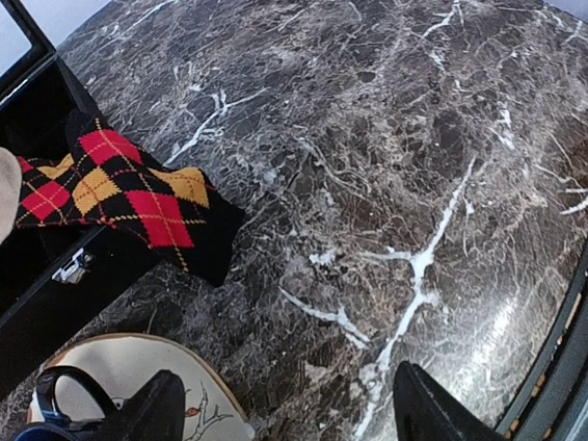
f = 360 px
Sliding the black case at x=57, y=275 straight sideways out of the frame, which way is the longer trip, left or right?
right
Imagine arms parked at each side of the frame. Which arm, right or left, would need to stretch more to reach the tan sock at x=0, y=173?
right
